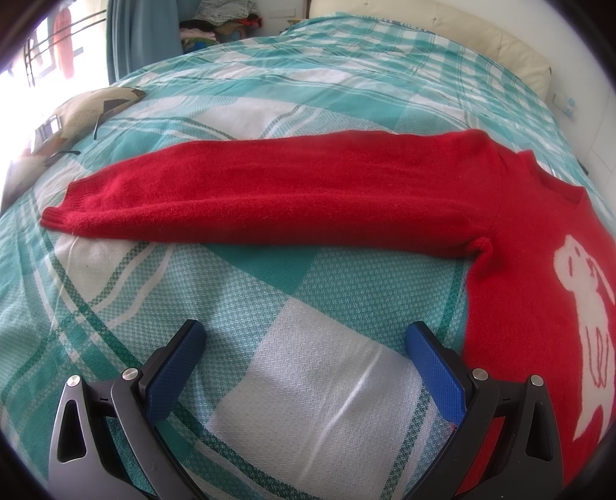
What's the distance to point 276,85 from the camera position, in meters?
0.245 meters.
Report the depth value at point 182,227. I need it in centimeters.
11.1 centimeters.
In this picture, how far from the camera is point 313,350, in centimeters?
8.4 centimeters.
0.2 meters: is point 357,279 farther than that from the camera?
No.
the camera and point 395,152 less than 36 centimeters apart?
Yes.
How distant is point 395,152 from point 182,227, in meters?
0.156 meters.
